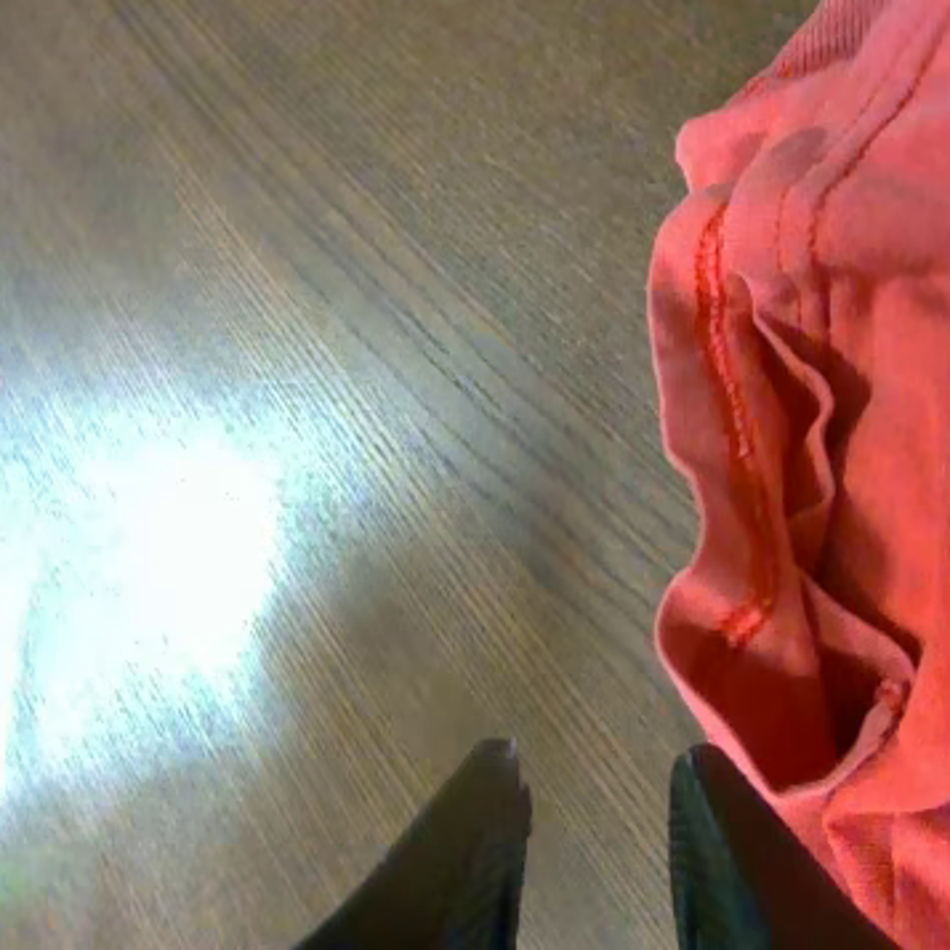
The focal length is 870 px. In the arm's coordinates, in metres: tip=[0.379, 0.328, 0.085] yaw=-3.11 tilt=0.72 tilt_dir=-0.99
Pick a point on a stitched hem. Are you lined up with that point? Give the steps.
Stitched hem: at (714, 339)
Going straight down, the gripper lands at: (720, 731)
Offset right in the picture ≈ 0.000 m
Offset up in the picture ≈ 0.065 m
Picture right, in the arm's axes = (cos(yaw), sin(yaw)) = (cos(-3.11), sin(-3.11)) = (-1.000, -0.032)
Picture up, in the arm's axes = (-sin(yaw), cos(yaw)) = (0.032, -1.000)
Move = offset right × picture right + offset up × picture up = 0.000 × (-1.000, -0.032) + 0.065 × (0.032, -1.000) = (0.002, -0.065) m
Goal = tip + move = (0.379, 0.328) + (0.002, -0.065) = (0.381, 0.263) m
Length of the move = √(0.002² + (-0.065)²) = 0.065 m
Lined up (within 0.02 m)? 0.065 ≥ 0.02, so no
